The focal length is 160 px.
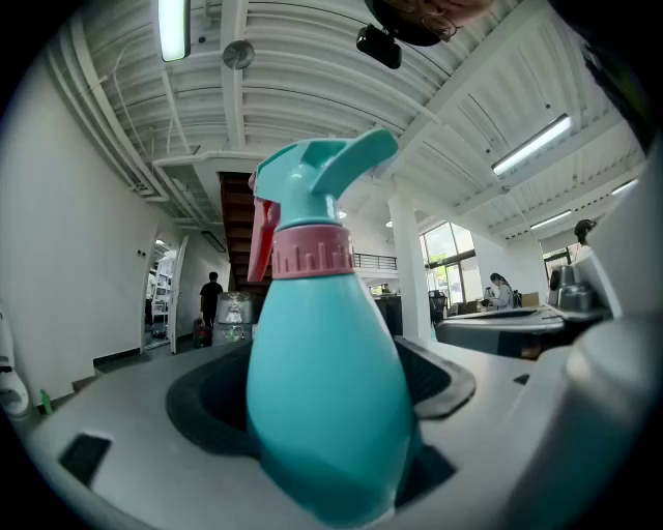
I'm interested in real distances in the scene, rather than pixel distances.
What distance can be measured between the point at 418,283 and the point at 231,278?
3.110 meters

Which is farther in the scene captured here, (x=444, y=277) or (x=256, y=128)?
(x=444, y=277)

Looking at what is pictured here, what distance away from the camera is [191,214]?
214.5 cm

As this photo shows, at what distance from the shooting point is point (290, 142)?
140.8cm

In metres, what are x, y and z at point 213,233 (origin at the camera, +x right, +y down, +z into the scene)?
(-2.504, -0.648, 2.839)

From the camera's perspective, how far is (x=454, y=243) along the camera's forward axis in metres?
5.821

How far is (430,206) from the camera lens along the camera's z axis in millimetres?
2148

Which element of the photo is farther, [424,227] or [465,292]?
[424,227]

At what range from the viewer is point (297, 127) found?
1246 millimetres

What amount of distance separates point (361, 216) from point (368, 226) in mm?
635

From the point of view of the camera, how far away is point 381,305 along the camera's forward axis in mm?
1765

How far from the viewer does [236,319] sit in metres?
1.769

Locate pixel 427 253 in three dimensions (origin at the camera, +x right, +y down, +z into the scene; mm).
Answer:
(4986, -552, 7345)

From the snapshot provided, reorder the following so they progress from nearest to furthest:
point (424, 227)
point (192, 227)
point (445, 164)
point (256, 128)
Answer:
point (256, 128) → point (445, 164) → point (192, 227) → point (424, 227)

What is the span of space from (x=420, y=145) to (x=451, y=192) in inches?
47.71

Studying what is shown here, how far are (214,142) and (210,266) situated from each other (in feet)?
10.810

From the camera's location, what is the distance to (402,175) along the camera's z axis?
1.881 metres

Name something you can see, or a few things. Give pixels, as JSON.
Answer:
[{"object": "spray bottle", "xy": [321, 404]}]
